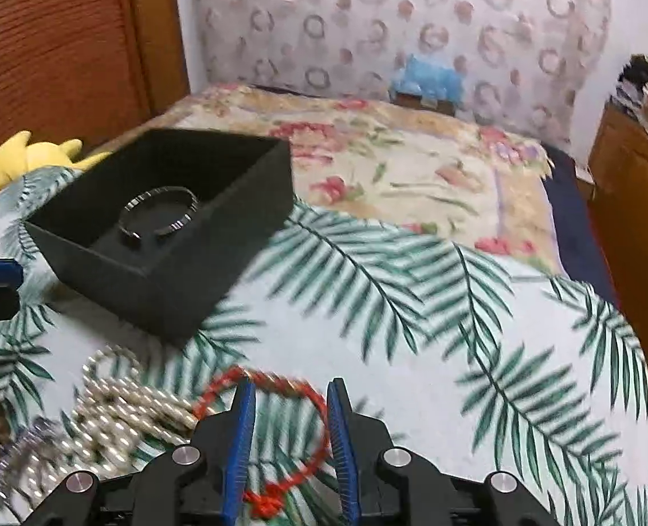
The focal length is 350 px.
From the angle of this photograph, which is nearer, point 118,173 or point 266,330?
point 266,330

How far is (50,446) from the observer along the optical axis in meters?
0.114

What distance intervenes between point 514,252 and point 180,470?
0.734 m

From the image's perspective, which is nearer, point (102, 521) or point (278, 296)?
point (102, 521)

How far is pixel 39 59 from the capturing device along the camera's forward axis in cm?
65.3

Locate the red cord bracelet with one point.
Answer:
[276, 432]

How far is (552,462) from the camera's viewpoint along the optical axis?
121 mm

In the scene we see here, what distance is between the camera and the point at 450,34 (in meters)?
1.460

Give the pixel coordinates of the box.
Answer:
[173,226]

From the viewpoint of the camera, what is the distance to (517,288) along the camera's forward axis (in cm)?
19.8

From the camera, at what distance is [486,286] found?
7.82 inches

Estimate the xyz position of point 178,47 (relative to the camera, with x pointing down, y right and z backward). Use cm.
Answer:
(-141.3, -87.3, -181.0)

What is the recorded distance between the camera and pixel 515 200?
0.817 metres

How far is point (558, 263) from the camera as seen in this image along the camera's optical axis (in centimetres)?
64.4

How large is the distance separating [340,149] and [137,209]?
2.598ft

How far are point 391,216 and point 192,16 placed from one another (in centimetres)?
201.9

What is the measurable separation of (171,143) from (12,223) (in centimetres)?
21.1

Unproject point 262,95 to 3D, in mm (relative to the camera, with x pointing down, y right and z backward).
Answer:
(-663, -224, -1265)

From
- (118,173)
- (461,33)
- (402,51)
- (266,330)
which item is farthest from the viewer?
(402,51)
